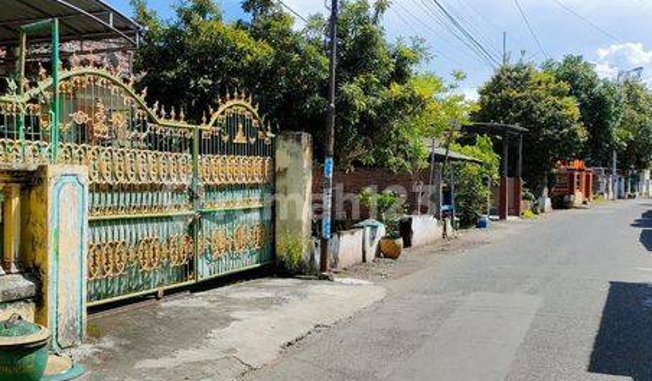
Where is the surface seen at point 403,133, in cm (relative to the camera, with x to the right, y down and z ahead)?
(160, -118, 1473)

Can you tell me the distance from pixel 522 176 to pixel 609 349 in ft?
90.1

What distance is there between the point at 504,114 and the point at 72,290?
95.8ft

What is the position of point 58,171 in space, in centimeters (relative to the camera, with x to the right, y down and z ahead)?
(-242, -18, 628)

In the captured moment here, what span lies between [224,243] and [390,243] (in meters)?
5.57

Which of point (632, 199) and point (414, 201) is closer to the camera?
point (414, 201)

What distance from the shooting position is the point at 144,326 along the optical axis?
24.5 ft

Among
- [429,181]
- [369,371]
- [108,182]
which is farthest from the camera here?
[429,181]

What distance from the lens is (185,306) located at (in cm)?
858

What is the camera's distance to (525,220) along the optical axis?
2794cm

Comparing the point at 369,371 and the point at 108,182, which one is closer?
the point at 369,371

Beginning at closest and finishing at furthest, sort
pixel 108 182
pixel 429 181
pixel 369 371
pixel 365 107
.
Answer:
pixel 369 371 < pixel 108 182 < pixel 365 107 < pixel 429 181

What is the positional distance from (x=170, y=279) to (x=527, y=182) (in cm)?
2737

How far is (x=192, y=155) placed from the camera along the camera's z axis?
9189 millimetres

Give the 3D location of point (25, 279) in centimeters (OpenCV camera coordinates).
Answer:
(-264, 78, 606)

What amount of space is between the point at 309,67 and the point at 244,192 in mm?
3519

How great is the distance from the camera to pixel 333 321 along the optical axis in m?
8.51

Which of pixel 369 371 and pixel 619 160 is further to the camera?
pixel 619 160

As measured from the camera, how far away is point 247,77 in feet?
42.4

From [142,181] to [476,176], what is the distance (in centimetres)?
1647

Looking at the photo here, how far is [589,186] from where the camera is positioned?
4526 cm

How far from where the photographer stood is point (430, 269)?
13.4 meters

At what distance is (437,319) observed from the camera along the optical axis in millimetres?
8590
